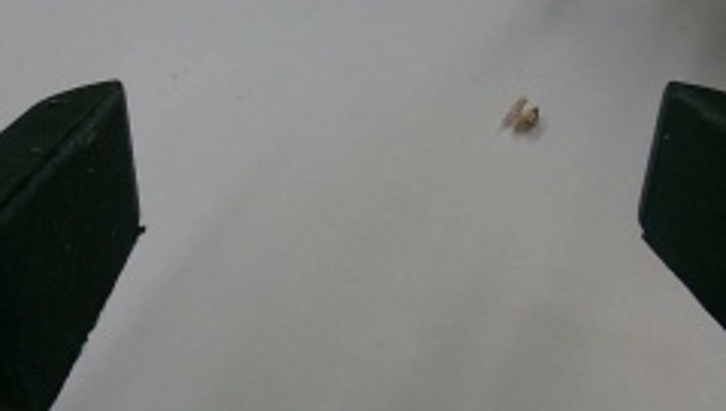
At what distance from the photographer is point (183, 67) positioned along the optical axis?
0.952ft

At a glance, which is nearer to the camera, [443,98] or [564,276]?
[564,276]

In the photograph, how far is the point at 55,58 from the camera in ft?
0.97

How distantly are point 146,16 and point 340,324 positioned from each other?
19.0 cm

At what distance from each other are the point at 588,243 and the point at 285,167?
11.4cm

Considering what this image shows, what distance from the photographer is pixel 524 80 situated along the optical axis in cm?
28.1

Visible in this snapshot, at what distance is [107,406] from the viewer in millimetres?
201

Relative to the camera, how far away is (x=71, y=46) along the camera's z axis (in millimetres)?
300

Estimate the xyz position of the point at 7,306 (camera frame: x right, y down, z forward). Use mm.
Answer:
(-37, 11, 69)

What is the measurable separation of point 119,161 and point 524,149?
0.632 ft

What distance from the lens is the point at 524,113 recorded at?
265mm

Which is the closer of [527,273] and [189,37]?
[527,273]

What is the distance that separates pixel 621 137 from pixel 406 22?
4.34 inches

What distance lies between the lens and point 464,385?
20.4cm

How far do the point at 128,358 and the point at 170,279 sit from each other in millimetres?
29

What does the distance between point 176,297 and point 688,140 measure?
0.570 feet

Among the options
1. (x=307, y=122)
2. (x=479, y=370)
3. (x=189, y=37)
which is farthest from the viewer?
(x=189, y=37)

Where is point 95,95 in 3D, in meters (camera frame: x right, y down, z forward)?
(-0.038, -0.016, 0.092)

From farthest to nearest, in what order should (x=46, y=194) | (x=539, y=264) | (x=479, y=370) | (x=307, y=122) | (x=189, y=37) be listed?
(x=189, y=37), (x=307, y=122), (x=539, y=264), (x=479, y=370), (x=46, y=194)

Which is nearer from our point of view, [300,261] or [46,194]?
[46,194]

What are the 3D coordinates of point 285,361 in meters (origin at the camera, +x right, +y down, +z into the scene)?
(-0.024, 0.048, 0.209)

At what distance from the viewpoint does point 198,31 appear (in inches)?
11.98

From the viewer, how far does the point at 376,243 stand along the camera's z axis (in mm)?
234
